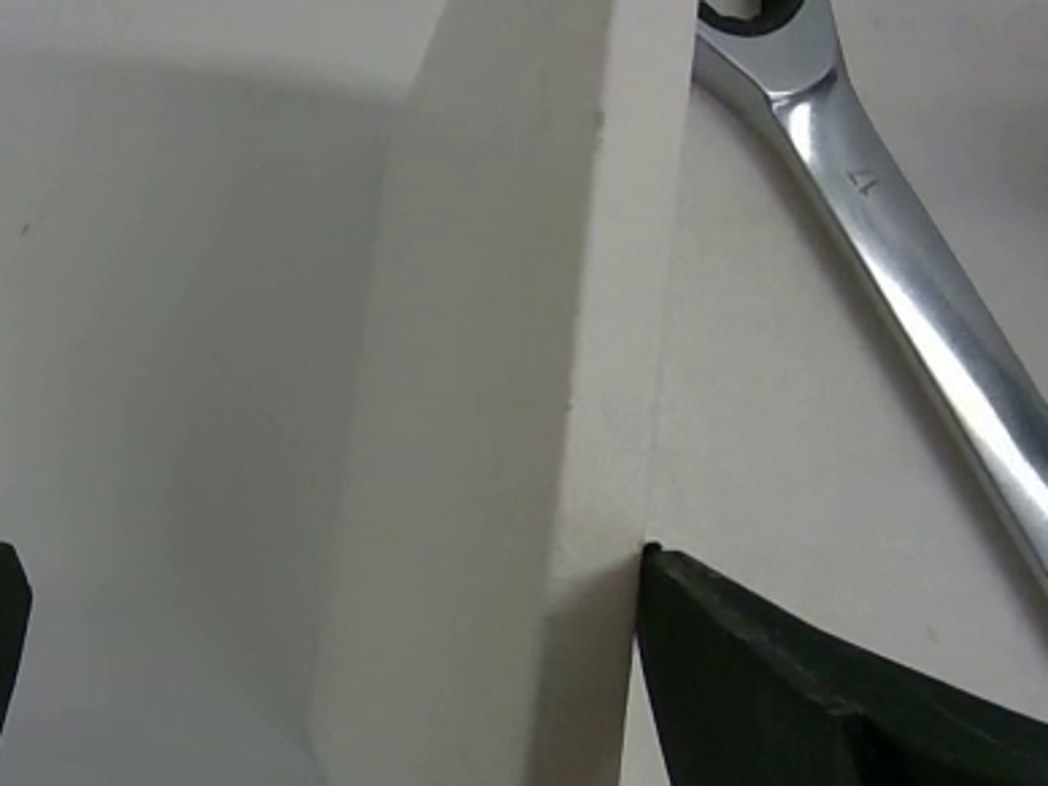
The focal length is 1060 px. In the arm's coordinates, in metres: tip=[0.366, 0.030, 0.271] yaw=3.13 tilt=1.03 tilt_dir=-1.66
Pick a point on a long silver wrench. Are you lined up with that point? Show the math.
Long silver wrench: at (773, 68)
Going straight down, the gripper lands at: (266, 596)
Gap right in the picture ≈ 0.081 m
Gap up in the picture ≈ 0.089 m
Picture right, in the arm's axes = (cos(yaw), sin(yaw)) = (cos(3.13), sin(3.13)) = (-1.000, 0.012)
Picture up, in the arm's axes = (-sin(yaw), cos(yaw)) = (-0.012, -1.000)
Move = gap right × picture right + gap up × picture up = 0.081 × (-1.000, 0.012) + 0.089 × (-0.012, -1.000) = (-0.082, -0.088) m
Target = tip + move = (0.366, 0.030) + (-0.082, -0.088) = (0.284, -0.058) m
Distance to move = √((-0.082)² + (-0.088)²) = 0.120 m
Lined up (within 0.02 m)? 0.120 ≥ 0.02, so no
